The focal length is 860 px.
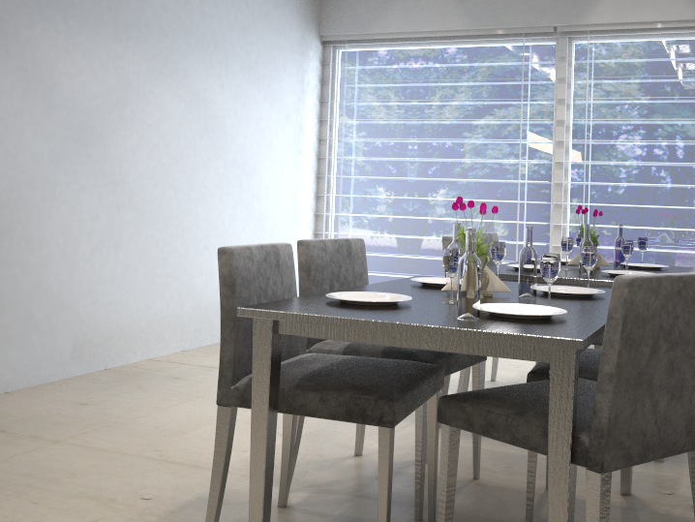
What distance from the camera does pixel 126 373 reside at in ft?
14.4

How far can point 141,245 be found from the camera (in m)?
4.64

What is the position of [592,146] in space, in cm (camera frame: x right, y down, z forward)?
(164, -76, 560)

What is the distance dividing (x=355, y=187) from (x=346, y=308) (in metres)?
4.39

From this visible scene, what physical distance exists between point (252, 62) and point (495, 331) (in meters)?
4.10

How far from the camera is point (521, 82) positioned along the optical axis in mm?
5781

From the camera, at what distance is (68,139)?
408cm

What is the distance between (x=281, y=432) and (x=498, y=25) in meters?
3.46

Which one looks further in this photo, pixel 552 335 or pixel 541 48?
pixel 541 48

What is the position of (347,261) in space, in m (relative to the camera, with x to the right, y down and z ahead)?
(0.00, 0.00, 2.86)

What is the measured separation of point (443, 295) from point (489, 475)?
0.82m

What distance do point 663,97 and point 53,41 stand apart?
3.64 metres

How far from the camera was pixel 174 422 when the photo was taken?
137 inches

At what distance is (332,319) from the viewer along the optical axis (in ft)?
6.15

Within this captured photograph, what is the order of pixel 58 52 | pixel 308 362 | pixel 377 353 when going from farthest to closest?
pixel 58 52 → pixel 377 353 → pixel 308 362

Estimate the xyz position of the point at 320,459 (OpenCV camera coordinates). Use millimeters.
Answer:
(-88, 674, 3030)

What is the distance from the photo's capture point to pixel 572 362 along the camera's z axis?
1.68 meters

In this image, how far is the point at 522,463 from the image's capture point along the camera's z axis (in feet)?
9.95

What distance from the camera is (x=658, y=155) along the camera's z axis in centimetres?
542

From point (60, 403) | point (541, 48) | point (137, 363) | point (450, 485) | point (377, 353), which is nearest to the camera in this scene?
point (450, 485)

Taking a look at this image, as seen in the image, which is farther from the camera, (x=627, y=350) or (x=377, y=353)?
(x=377, y=353)

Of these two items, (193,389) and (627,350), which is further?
(193,389)

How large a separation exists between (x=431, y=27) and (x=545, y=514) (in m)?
4.08
